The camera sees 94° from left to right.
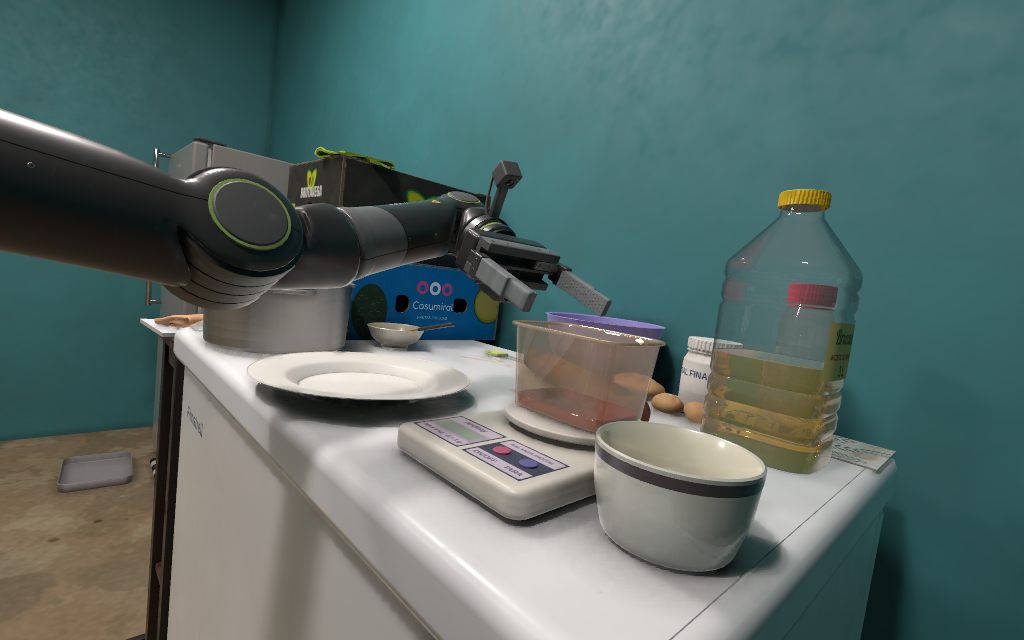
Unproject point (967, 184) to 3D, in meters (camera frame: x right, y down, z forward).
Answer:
(0.615, -0.183, 0.646)

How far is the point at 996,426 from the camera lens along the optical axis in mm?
619

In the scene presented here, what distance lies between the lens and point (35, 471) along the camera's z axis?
198.1 centimetres

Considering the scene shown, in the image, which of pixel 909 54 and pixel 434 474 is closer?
pixel 434 474

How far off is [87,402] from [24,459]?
385 mm

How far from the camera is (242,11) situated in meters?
2.621

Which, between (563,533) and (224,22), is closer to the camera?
(563,533)

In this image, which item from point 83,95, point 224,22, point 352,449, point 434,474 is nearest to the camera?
point 434,474

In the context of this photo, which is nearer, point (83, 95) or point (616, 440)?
point (616, 440)

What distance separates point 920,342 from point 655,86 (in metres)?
0.665

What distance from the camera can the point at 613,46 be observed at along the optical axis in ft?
3.507

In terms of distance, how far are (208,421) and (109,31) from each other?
256.3 cm

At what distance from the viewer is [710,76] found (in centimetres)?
90.7

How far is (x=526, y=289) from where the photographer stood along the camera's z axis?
438mm

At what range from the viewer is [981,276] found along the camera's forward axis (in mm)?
633

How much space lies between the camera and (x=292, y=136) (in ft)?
8.298

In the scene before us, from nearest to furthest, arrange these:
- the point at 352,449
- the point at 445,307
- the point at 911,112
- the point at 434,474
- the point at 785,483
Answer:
the point at 434,474
the point at 352,449
the point at 785,483
the point at 911,112
the point at 445,307

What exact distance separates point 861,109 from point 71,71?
306.6cm

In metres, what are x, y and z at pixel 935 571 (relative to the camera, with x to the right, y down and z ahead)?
(0.581, 0.345, 0.657)

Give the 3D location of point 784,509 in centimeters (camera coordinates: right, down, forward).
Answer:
(22.9, 15.9, 40.2)

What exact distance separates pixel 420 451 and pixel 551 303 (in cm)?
81.7

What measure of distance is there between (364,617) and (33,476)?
2425mm

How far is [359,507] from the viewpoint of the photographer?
0.352 m
